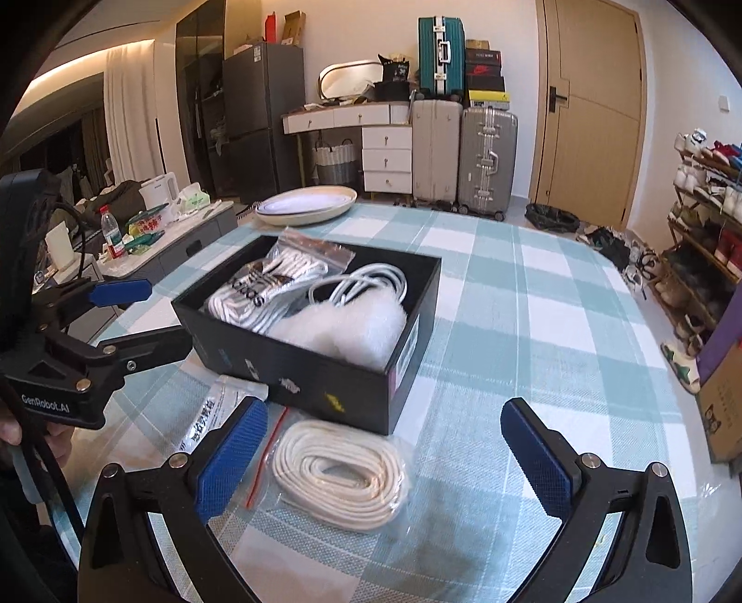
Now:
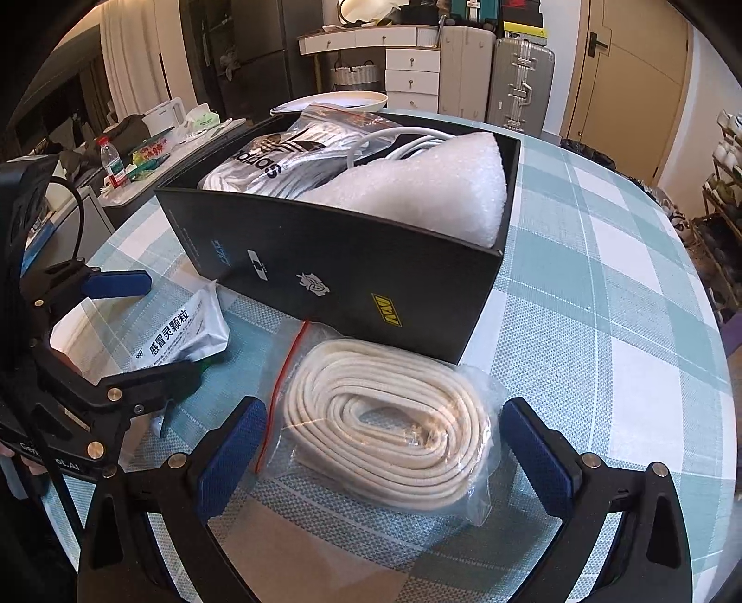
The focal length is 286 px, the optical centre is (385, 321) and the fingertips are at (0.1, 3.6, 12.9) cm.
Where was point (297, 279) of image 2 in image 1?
[279, 381]
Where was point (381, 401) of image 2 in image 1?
[335, 460]
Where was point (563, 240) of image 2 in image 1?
[494, 325]
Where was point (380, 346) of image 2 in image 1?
[335, 424]
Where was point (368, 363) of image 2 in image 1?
[327, 436]
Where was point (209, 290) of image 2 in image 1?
[220, 383]
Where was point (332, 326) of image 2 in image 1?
[304, 410]
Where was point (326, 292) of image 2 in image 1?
[298, 390]
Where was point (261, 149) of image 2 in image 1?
[248, 277]
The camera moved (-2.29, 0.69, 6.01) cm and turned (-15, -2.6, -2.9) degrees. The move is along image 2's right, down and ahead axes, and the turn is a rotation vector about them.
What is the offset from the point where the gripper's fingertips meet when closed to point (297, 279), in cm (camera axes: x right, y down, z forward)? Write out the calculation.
Same point in image 1: (279, 381)
Lens distortion: too large to triangulate
Estimated depth ≈ 11.3 cm
Right of the camera ≈ -3.6 cm
Down from the camera ≈ -1.8 cm
From the fingertips = (right, down, depth) - fingertips = (-3.6, -1.8, 11.3) - (0.1, 3.6, 12.9) = (-3.7, -5.4, -1.6) cm
Between the fingers? no
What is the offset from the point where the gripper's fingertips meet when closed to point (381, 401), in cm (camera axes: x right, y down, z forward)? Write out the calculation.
Same point in image 1: (335, 460)
Lens distortion: too large to triangulate
Estimated depth ≈ 9.9 cm
Right of the camera = (x - centre x) × depth / focal length = (381 - 385) × 9.9 / 286 = -0.1 cm
Down from the camera = (y - centre y) × depth / focal length = (401 - 321) × 9.9 / 286 = 2.8 cm
From the fingertips = (right, down, depth) - fingertips = (-0.1, 2.8, 9.9) - (0.1, 3.6, 12.9) = (-0.2, -0.8, -3.0) cm
Between the fingers? maybe
